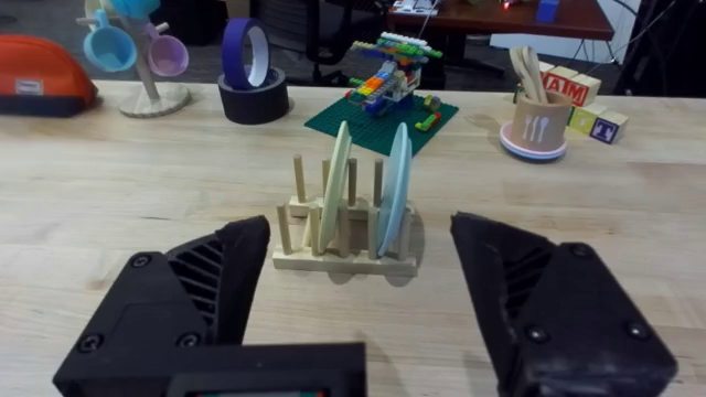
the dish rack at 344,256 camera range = 13.9 inches
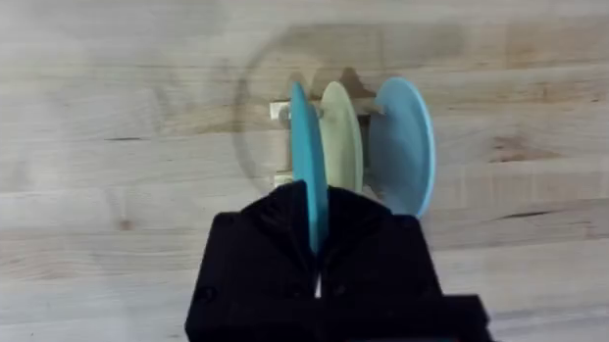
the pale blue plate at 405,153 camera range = 10.4 inches
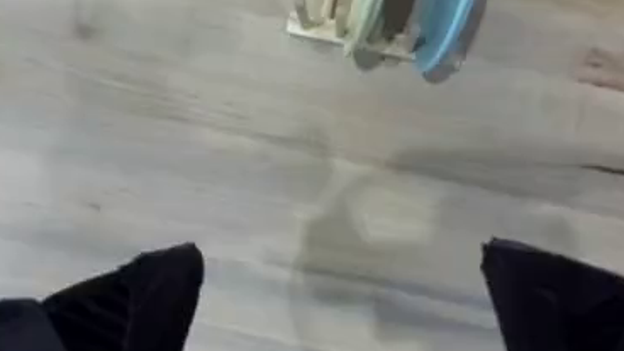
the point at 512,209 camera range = 17.9 inches
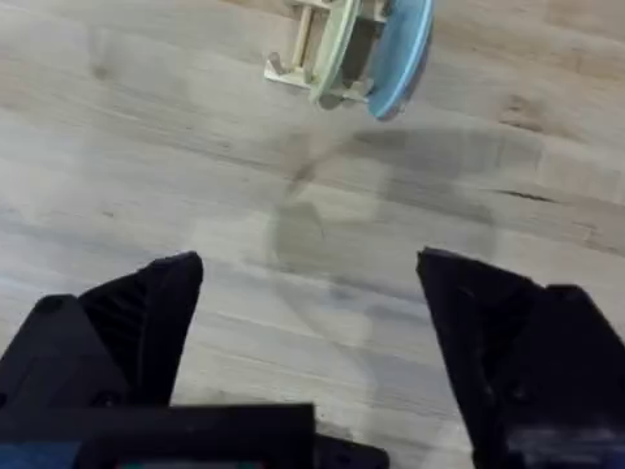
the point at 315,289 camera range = 18.0 inches
